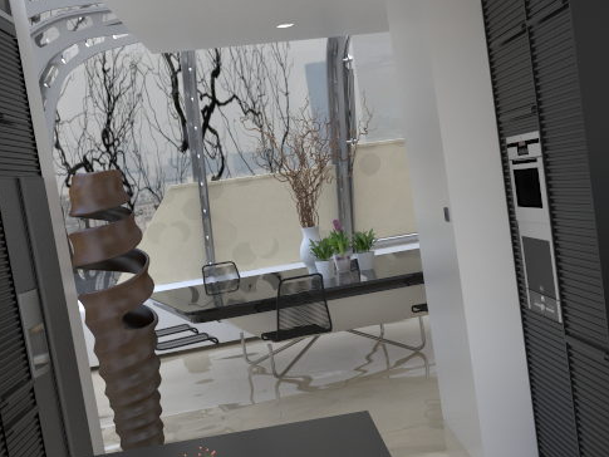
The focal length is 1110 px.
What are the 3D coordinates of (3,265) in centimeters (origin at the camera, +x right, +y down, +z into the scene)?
(-135, 17, 517)

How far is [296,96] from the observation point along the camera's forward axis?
12.1 meters

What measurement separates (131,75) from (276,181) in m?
1.88

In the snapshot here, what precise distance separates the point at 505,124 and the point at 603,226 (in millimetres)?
1330

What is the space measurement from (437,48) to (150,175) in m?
6.87

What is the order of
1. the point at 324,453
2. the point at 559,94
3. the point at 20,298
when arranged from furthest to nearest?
1. the point at 20,298
2. the point at 559,94
3. the point at 324,453

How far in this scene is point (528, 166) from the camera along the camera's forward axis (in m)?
4.75

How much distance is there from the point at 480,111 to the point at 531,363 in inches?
49.2

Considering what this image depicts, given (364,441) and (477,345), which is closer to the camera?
(364,441)

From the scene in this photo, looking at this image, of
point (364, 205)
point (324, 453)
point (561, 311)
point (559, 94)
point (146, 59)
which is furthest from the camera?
point (364, 205)

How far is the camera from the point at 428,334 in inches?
413

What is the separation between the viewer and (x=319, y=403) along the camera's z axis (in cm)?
798

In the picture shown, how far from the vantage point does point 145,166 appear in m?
11.8

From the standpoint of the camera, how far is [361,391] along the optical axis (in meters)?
8.21

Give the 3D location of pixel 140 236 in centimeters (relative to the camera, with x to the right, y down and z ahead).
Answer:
(-104, 6, 727)

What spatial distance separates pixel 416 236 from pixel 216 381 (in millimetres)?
3907

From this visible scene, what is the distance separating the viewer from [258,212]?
12223mm

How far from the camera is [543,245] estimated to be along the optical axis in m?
4.77

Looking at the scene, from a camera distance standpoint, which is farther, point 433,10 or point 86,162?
point 86,162

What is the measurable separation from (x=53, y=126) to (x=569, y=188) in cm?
775

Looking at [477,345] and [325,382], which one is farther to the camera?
[325,382]

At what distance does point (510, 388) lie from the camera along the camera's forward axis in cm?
541

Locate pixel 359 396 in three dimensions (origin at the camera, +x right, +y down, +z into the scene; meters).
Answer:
(0.40, 1.22, 8.03)
